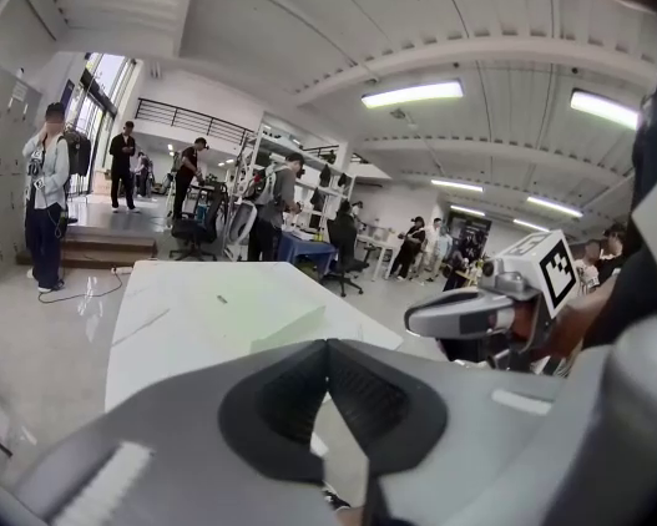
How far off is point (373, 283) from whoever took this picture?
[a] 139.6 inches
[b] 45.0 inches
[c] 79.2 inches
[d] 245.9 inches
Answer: [a]
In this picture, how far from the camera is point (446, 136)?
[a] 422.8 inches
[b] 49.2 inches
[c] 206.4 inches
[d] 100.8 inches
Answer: [d]
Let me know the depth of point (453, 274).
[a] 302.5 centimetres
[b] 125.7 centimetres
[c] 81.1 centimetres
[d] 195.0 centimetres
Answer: [a]
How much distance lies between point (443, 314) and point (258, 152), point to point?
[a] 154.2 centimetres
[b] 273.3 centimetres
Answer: [b]
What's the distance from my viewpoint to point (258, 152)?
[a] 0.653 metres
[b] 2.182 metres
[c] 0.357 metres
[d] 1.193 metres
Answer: [b]
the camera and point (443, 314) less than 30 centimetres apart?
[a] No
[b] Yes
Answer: [b]
